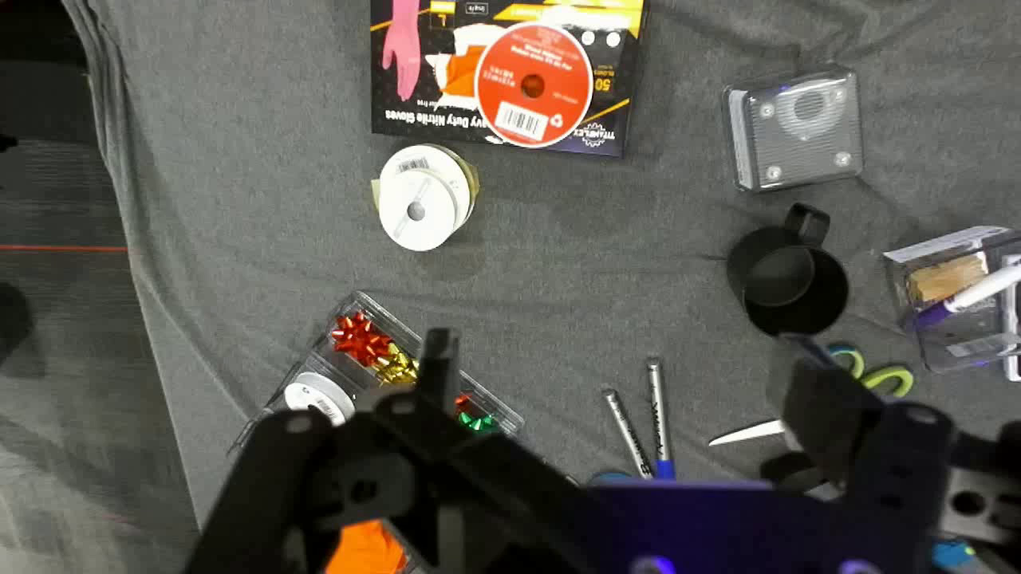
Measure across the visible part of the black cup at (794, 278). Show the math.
True size ≈ 10.4 cm
Edges: (765, 227), (824, 329)
Size in the image = √((824 - 765)² + (329 - 227)²) = 118 px
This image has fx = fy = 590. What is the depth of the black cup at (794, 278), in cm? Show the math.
Distance from the camera = focal length × true size / size in the image = 590 × 10.4 / 118 = 52.0 cm
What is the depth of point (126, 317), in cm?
170.0
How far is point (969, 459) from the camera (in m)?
0.112
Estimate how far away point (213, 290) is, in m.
0.754
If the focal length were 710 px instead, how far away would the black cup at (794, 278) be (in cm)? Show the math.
Distance from the camera = focal length × true size / size in the image = 710 × 10.4 / 118 = 62.6 cm
